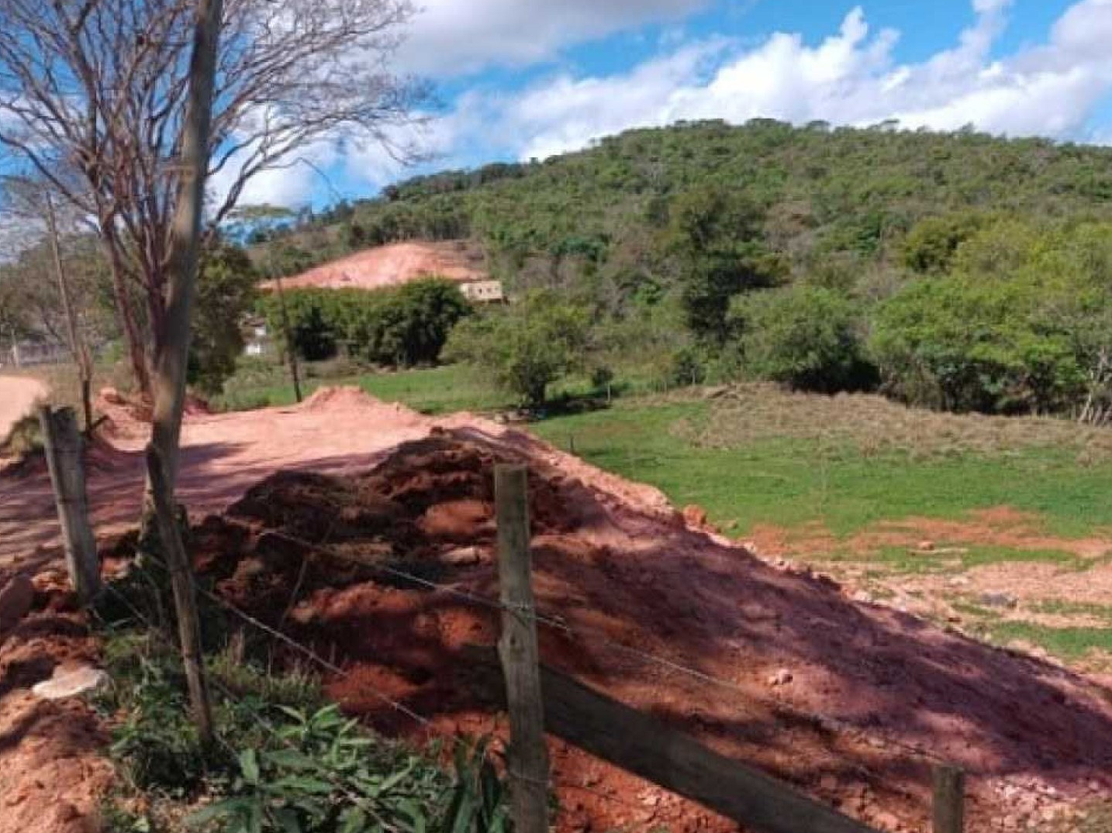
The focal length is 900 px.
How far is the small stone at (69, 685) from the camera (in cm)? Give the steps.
Edges: (31, 691), (105, 672)
Physical size ≈ 29.5 cm
Size in the image = sqrt((105 - 31)^2 + (691 - 672)^2) = 76 px
Depth = focal length * physical size / size in the image = 900 * 29.5 / 76 = 349.3 cm
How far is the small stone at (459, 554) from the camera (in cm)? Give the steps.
Edges: (440, 557), (484, 553)
Physical size ≈ 22.3 cm
Size in the image = sqrt((484 - 440)^2 + (557 - 553)^2) = 44 px
Depth = focal length * physical size / size in the image = 900 * 22.3 / 44 = 456.1 cm
